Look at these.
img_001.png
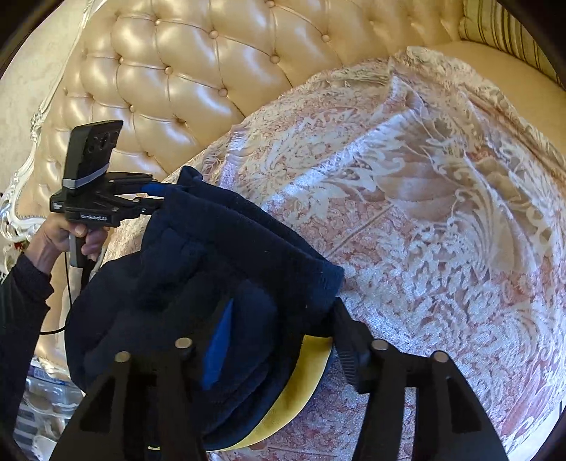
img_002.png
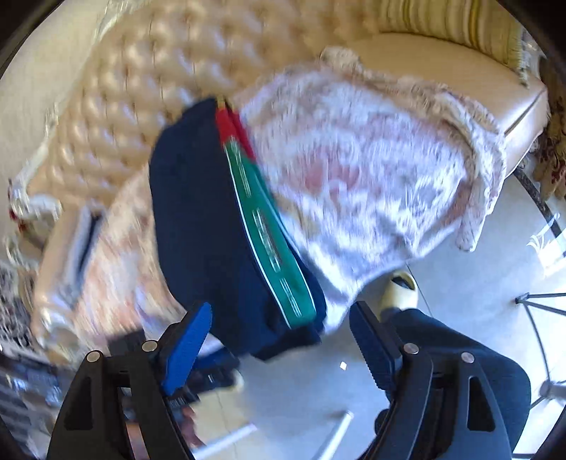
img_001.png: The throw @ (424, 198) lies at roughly 12.3 cm from the camera.
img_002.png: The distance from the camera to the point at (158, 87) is 49.9 cm.
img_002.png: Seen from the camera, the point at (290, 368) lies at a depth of 61.6 cm.
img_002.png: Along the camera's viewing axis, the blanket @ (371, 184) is 19.2 cm out.
